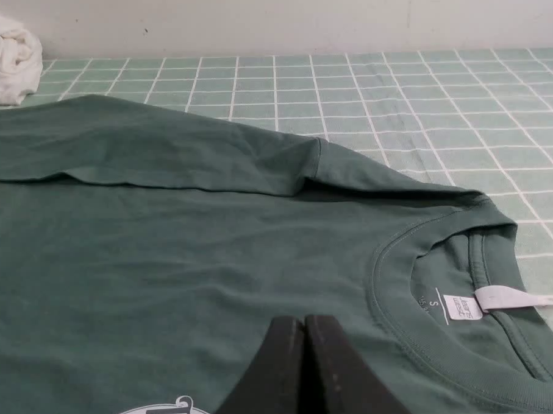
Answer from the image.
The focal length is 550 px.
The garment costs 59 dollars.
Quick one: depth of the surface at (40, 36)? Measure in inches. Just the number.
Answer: 29.4
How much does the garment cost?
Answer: 59 dollars
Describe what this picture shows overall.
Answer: A dark green garment is spread out over a tiled surface, with one edge folded over. A white tag sticks out near its curved opening, and dark gripper fingers reach in from the bottom. Some crumpled white material sits in the top left corner.
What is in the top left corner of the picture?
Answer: Crumpled white material, maybe cloth
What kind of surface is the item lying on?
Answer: It is lying on a green tiled surface with pale grout lines.
